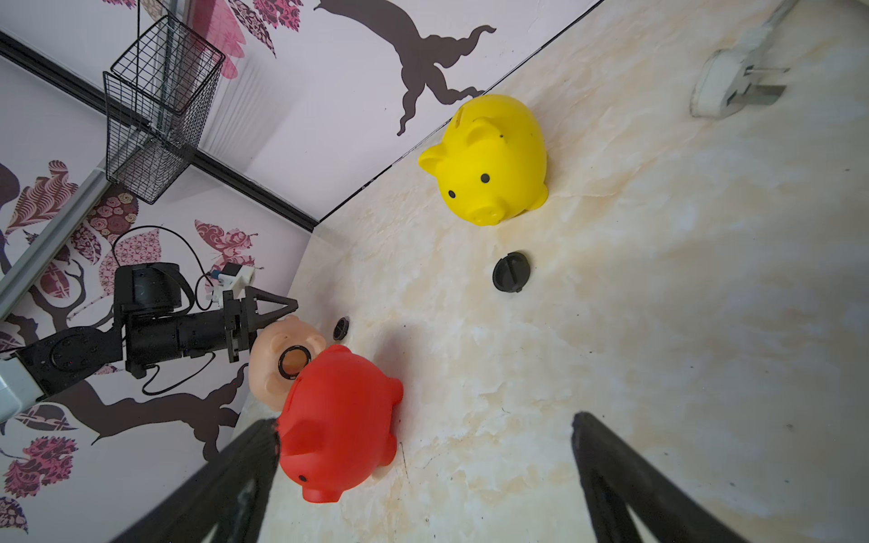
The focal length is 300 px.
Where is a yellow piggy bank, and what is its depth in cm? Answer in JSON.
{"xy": [487, 163], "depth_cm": 25.0}
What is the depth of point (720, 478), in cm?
14.4
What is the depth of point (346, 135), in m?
0.664
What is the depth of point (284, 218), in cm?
90.7
